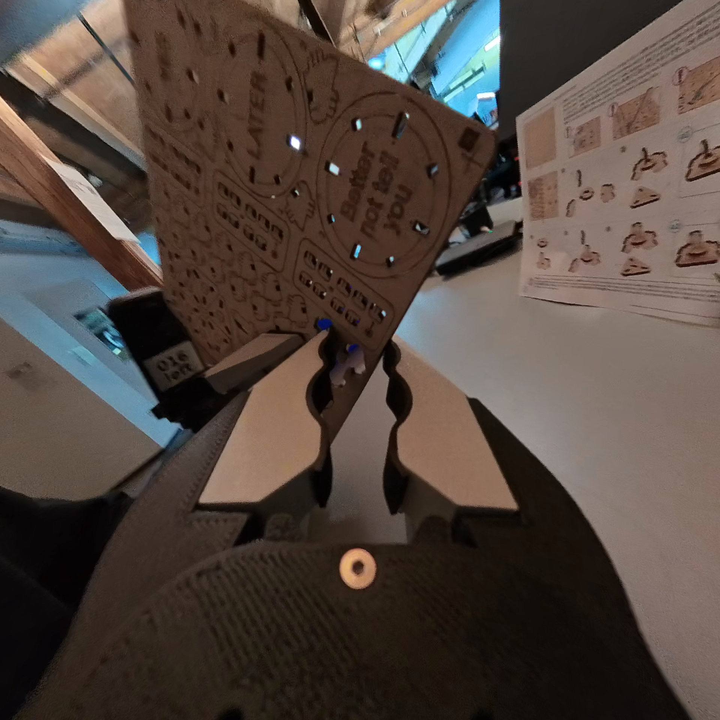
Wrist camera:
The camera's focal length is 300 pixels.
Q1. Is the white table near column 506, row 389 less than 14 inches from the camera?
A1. Yes.

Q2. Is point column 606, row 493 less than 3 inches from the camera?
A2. No.

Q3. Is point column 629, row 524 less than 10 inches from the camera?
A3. Yes.

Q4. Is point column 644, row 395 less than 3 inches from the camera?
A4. No.

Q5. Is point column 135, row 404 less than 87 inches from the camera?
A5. No.

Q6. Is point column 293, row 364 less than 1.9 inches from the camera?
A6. No.

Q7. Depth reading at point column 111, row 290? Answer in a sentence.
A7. Judging by eye, point column 111, row 290 is 184.2 inches from the camera.

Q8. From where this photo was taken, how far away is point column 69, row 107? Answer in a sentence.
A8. The picture puts point column 69, row 107 at a depth of 113.9 inches.

